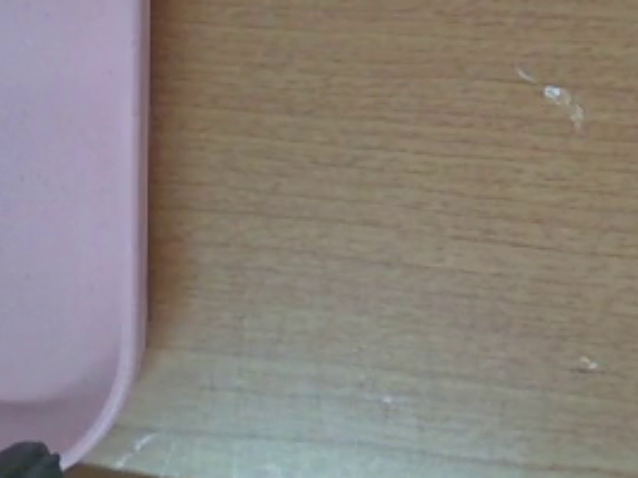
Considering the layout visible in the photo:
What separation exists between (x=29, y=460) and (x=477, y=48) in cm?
9.7

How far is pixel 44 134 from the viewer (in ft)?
0.560

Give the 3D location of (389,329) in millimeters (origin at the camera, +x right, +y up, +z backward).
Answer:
(13, -16, -168)

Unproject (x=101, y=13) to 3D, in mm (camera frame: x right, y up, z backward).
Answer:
(-38, 39, -162)

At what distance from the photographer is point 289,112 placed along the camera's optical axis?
161mm

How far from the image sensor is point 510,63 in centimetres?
15.1

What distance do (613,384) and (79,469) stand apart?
10.4 centimetres

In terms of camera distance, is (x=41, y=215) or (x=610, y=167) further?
(x=41, y=215)

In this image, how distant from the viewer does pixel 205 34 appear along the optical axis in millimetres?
161

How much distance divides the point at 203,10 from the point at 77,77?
0.026m

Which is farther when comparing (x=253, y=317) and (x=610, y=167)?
(x=253, y=317)

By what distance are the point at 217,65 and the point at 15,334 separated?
6.6 cm

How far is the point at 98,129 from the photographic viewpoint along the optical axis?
0.168 m

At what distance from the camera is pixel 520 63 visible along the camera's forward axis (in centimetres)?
15.0

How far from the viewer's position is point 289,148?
163mm

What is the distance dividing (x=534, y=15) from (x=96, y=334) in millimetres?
98

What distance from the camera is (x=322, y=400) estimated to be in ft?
0.573

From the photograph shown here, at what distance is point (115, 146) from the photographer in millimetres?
168

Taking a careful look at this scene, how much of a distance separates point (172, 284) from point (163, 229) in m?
0.010

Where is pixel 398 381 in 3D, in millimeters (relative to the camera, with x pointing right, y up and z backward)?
(15, -26, -170)
